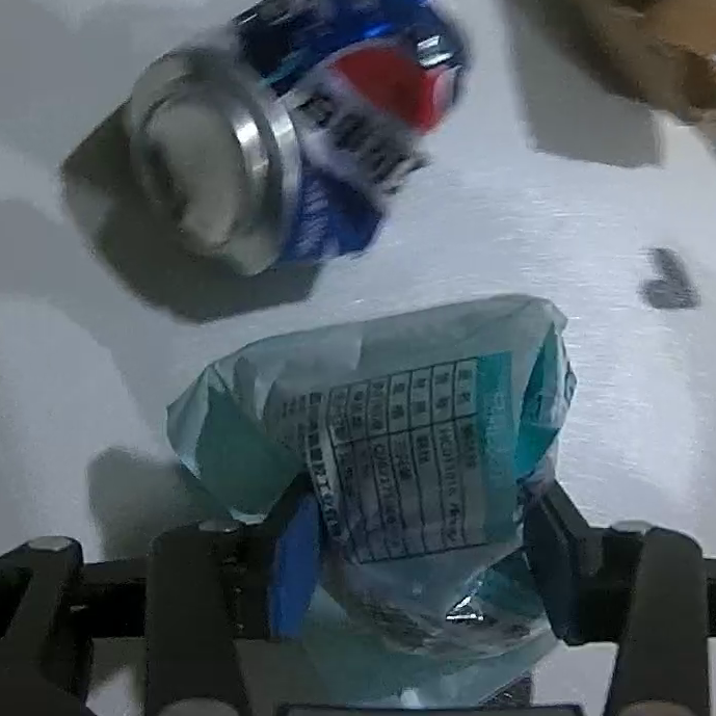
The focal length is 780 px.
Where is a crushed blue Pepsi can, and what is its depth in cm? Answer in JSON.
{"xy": [275, 134], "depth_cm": 19.5}
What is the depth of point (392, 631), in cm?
13.8
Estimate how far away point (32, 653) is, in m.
0.068
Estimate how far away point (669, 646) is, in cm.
7.3
